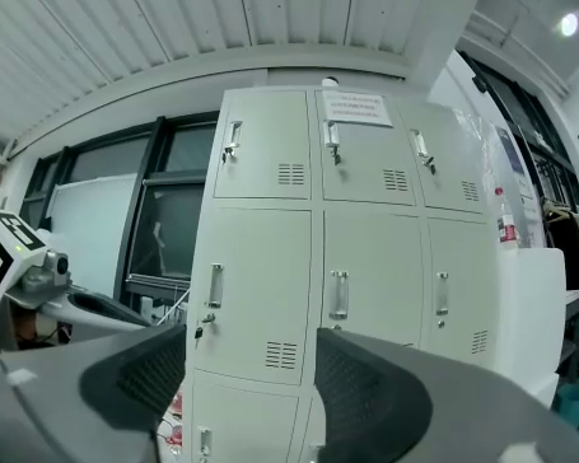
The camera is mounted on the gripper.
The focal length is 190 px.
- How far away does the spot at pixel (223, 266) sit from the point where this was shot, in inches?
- 17.2 in
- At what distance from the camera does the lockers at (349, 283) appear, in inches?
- 17.3 in
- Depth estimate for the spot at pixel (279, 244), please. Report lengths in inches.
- 17.9 in
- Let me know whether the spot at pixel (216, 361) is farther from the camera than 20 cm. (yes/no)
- yes
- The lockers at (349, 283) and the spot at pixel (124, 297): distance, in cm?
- 148.7 cm
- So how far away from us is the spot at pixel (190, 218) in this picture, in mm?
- 1286 mm
